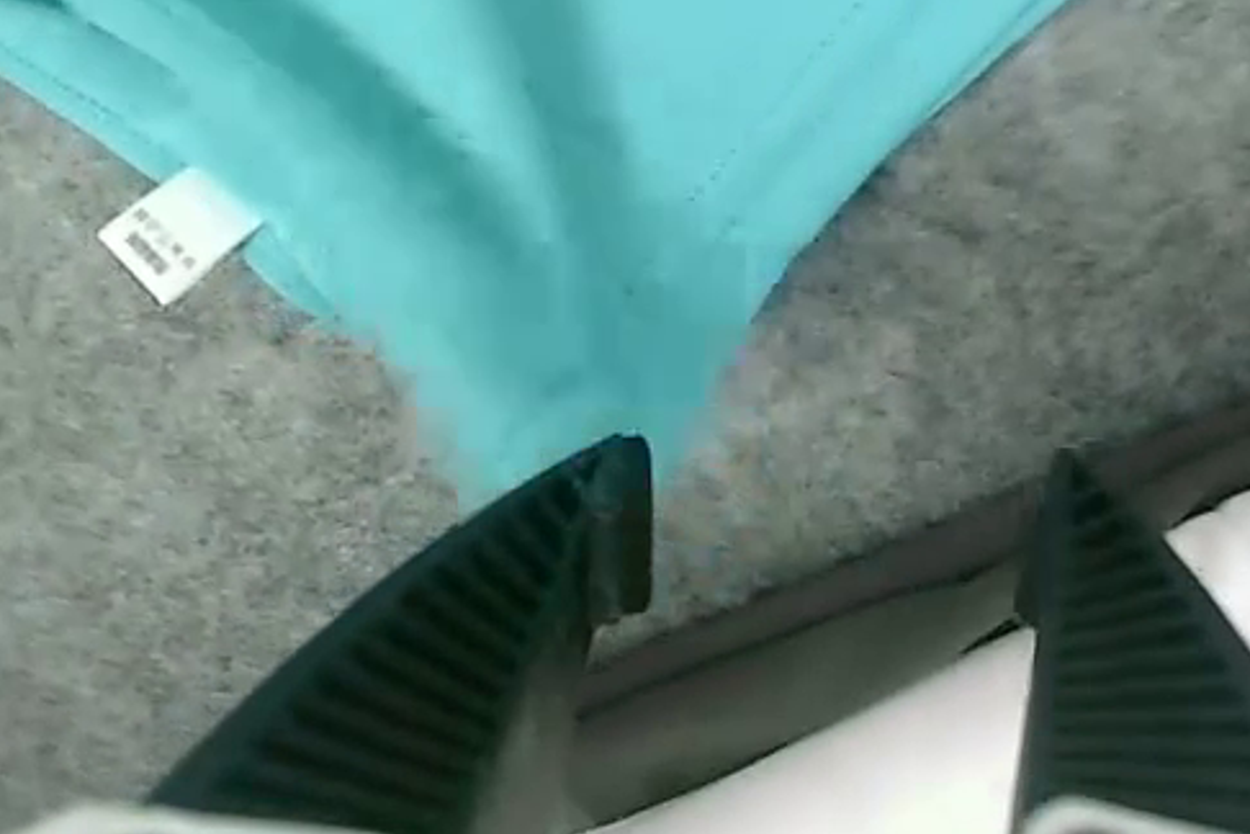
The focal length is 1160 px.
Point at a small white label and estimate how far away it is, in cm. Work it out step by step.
Location: (183, 240)
Endpoints: (131, 271), (228, 190)
Size in the image = sqrt((228 - 131)**2 + (271 - 190)**2) = 126 px
Real size ~ 2.1 cm
Depth = focal length * real size / size in the image = 1160 * 2.1 / 126 = 19.3 cm
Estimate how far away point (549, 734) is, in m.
0.10
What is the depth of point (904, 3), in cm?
17.9
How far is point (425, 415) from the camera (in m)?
0.20
